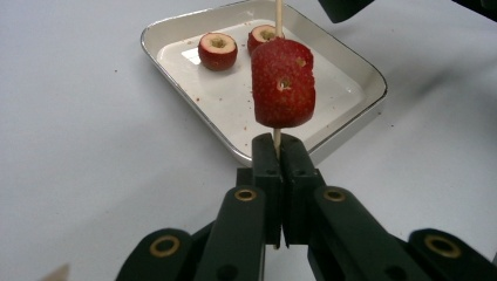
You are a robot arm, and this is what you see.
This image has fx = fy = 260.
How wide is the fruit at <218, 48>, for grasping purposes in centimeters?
2.8 cm.

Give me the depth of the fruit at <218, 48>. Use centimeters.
18.2 cm.

